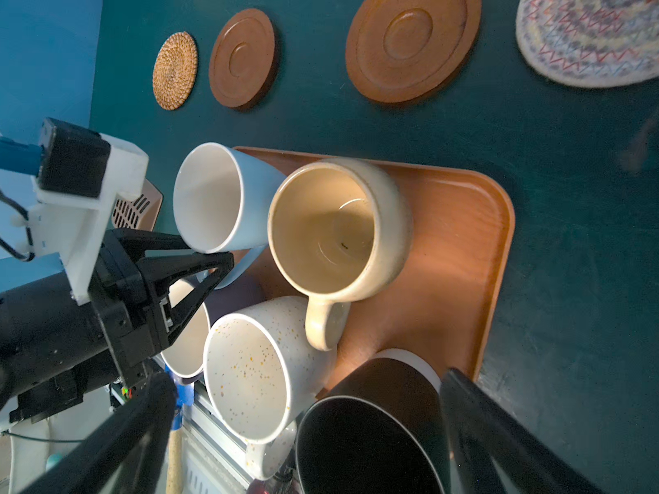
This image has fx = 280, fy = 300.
depth to the light blue ceramic mug @ x=220, y=196 (centimetres) = 25.9
sideways alignment to the orange-brown wooden tray @ x=460, y=257 (centimetres; count right as positive) = +12.7
the light blue ceramic mug @ x=220, y=196 left or right of hand = left
end effector to the orange-brown wooden tray @ x=460, y=257 axial (centimetres) = 12.2
